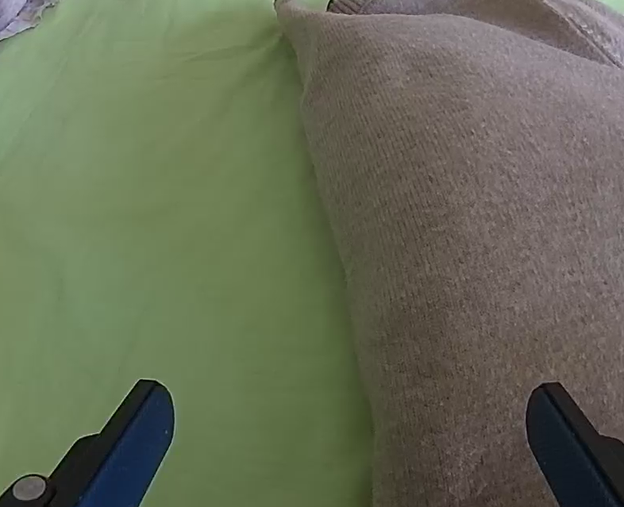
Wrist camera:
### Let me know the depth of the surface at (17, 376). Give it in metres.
0.188 metres.

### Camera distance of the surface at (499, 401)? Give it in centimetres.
13.2 centimetres.

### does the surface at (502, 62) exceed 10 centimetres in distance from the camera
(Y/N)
Y.

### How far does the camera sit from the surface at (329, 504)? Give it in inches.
5.9 inches.

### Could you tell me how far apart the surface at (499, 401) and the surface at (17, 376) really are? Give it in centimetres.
19.7 centimetres.

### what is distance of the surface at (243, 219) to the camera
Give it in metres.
0.225 metres.

